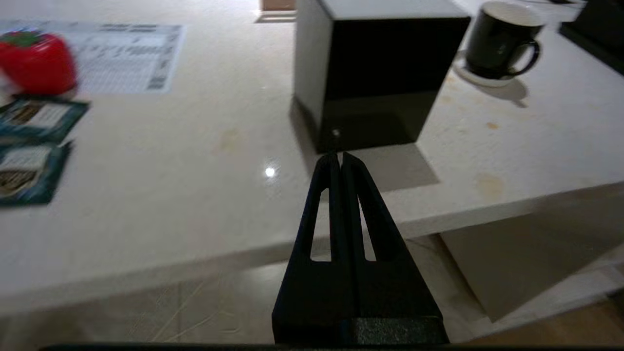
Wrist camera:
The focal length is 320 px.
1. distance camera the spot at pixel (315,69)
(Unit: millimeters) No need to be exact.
303 mm
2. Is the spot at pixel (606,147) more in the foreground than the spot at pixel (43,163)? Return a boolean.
false
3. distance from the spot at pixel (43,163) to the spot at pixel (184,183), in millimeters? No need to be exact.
120 mm
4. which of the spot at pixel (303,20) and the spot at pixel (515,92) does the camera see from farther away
the spot at pixel (515,92)
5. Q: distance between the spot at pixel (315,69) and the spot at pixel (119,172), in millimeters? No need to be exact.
215 mm
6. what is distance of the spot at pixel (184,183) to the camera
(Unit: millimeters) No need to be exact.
312 mm
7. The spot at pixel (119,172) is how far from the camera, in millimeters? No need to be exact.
309 mm
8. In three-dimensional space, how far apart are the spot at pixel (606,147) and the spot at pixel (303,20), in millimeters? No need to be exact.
419 mm
